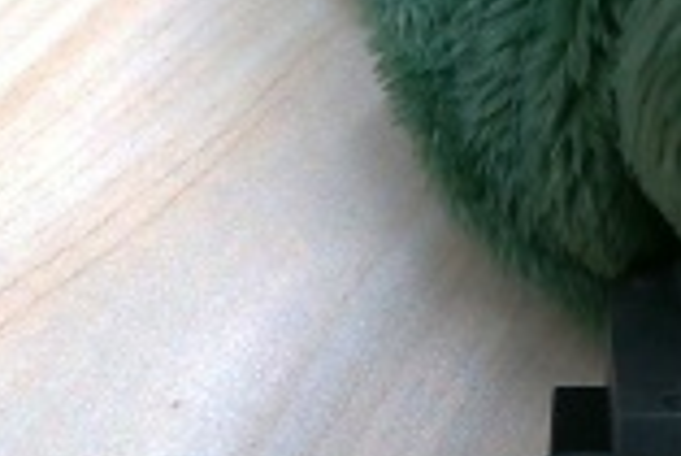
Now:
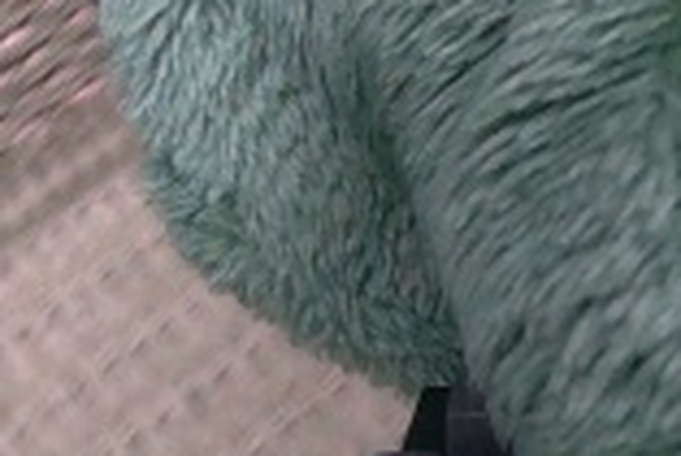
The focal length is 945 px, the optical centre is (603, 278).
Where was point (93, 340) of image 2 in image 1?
out of view
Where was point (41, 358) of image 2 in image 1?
out of view
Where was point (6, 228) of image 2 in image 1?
out of view
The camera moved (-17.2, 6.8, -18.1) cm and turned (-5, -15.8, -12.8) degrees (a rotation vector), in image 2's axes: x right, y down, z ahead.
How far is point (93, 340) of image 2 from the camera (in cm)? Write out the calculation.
Same point in image 1: out of view, so can't triangulate
Depth by eye ≈ 28.8 cm
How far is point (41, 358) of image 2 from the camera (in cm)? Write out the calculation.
Same point in image 1: out of view, so can't triangulate
Depth by eye ≈ 28.7 cm
